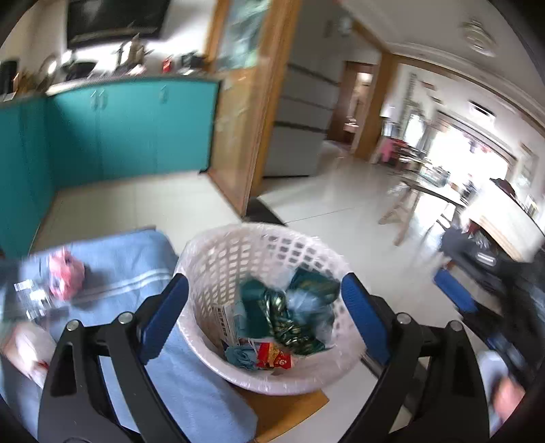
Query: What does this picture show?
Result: A black gripper reaches over a white bin holding green and red wrappers, beside a blue-covered surface with crumpled scraps, in a room with teal cabinets.
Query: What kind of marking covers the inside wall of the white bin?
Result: small dark specks or holes
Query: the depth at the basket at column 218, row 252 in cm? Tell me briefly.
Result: Estimated at 33.8 cm.
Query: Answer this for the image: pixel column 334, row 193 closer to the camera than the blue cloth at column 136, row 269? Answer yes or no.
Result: no
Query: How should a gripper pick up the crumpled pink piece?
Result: pinch it gently from the sides
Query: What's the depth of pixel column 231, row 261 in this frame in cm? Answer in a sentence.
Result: Its depth is about 37.4 cm.
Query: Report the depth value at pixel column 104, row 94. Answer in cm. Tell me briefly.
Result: About 84.1 cm from the camera.
